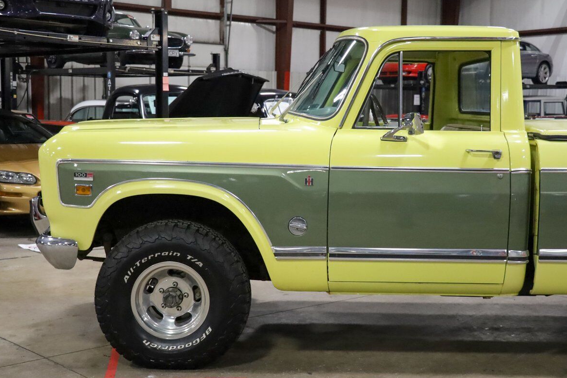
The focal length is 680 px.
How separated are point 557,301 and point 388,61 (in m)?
2.92

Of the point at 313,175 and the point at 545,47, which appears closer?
the point at 313,175

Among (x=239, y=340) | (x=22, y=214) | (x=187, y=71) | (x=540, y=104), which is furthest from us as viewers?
(x=540, y=104)

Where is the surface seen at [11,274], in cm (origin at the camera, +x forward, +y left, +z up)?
(636, 254, -80)

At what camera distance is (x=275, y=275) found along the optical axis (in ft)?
12.8

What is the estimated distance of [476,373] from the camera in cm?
400

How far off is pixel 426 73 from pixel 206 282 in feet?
7.52

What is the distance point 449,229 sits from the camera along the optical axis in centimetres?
383

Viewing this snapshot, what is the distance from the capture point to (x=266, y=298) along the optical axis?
5635 mm

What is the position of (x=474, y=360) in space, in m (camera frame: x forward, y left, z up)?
(4.22, -1.18, -1.06)

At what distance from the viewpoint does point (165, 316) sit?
401 cm

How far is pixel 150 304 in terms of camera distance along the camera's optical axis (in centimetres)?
399

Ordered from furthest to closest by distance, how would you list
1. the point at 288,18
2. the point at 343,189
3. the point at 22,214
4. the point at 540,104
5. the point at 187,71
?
the point at 288,18 > the point at 540,104 > the point at 187,71 > the point at 22,214 > the point at 343,189

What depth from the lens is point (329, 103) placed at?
4056mm

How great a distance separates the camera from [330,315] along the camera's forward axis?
5.17m

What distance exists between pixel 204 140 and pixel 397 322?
6.94 feet

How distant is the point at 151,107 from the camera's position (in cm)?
1021

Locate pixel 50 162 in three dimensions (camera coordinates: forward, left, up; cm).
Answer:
(394, 135, 15)

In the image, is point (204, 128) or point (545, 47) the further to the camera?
point (545, 47)

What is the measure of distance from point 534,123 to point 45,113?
720 inches

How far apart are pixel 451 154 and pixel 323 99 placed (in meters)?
0.83

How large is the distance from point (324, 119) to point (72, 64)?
17.4 m

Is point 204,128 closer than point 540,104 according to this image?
Yes
